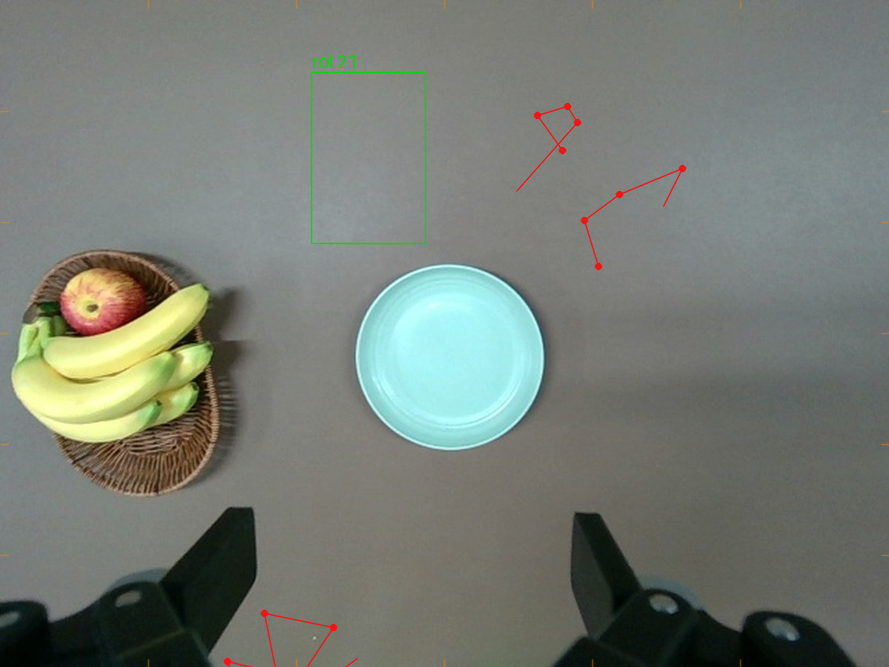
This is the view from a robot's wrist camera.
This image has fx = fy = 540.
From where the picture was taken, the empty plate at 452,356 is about 59 cm away.
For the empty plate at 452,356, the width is 20 cm.
